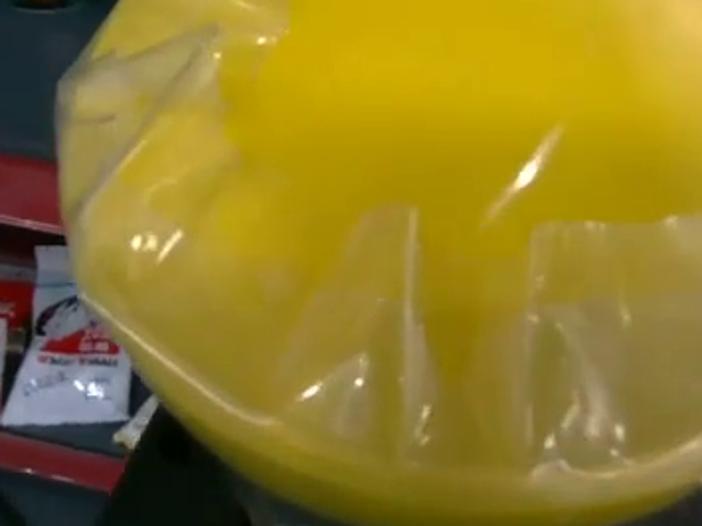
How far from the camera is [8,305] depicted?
29.10 inches

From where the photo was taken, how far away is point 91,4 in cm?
48.5

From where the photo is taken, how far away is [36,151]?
369 millimetres

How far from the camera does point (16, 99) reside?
401 millimetres

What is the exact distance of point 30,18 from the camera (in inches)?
18.48

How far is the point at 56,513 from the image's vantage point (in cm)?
101.3

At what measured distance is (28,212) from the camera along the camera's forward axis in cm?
37.0

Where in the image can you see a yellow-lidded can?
(491, 192)

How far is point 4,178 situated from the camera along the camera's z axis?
36.6 centimetres
